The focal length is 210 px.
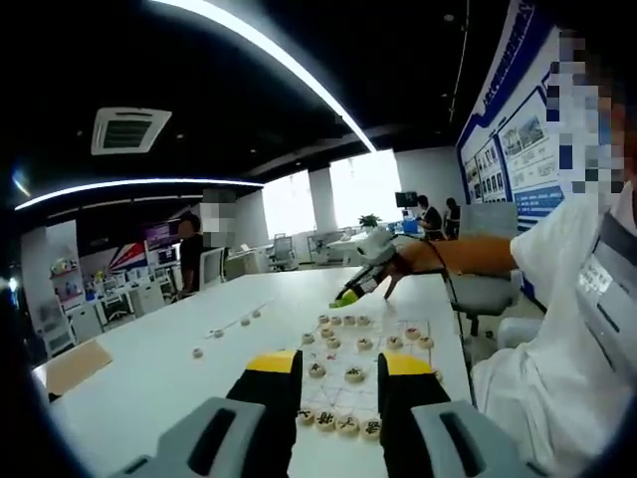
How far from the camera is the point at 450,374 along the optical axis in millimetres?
228

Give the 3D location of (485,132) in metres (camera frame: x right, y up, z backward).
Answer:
(2.109, 1.728, -1.962)

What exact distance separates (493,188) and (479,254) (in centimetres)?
283.6

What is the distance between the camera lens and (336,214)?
16.590 feet

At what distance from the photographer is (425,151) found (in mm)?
4067

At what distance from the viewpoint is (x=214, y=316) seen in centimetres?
61.7

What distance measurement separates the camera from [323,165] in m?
4.976

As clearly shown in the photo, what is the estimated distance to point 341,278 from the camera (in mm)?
868

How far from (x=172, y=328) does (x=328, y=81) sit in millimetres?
2973

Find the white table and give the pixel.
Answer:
(149, 378)

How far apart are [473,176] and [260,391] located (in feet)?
13.885

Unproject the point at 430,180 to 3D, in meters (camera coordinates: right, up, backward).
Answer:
(2.180, 1.719, -4.144)

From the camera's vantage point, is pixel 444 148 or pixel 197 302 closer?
pixel 197 302

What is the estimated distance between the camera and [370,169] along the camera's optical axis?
180.66 inches

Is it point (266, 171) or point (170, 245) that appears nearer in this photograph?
point (170, 245)

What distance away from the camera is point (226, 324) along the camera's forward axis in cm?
54.3

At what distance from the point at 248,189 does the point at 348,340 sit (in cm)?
641.1

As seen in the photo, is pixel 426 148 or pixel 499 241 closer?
pixel 499 241
